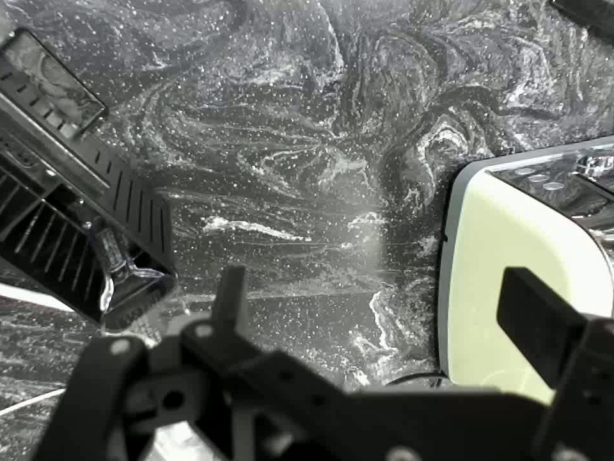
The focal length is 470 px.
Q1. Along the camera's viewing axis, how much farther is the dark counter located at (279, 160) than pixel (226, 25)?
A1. 5.5 centimetres

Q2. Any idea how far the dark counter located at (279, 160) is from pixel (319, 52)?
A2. 9.2 centimetres

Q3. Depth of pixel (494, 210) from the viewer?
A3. 40.5 centimetres

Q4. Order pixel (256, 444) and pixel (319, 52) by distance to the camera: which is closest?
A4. Pixel (256, 444)

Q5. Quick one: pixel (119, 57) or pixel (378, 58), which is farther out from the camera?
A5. Pixel (378, 58)

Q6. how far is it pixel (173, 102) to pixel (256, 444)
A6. 30.7 centimetres

